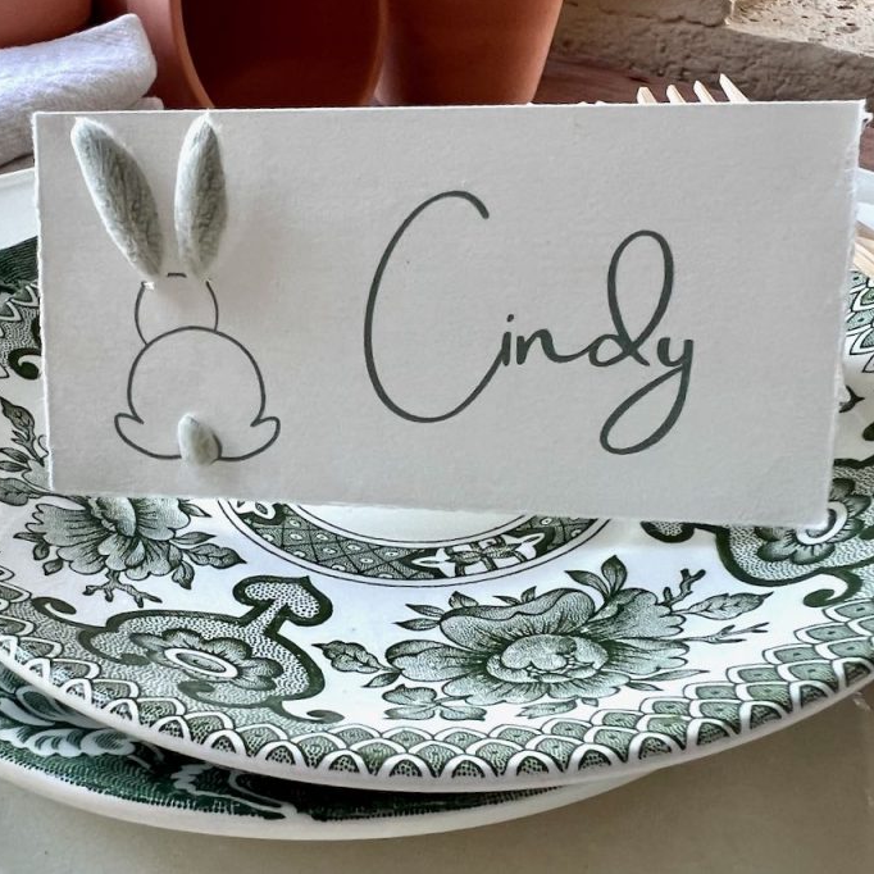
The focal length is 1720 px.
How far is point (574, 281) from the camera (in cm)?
21.1
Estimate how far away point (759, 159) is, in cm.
20.6
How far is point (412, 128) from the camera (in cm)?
21.1
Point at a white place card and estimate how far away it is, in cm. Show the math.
Position in the image: (469, 314)
Endpoints: (42, 321), (842, 300)
Span in the image = sqrt((842 - 42)^2 + (321 - 300)^2) = 800 px
Physical span: about 10.0 cm
Distance = focal length * physical span / span in the image = 1720 * 10.0 / 800 = 21.5 cm
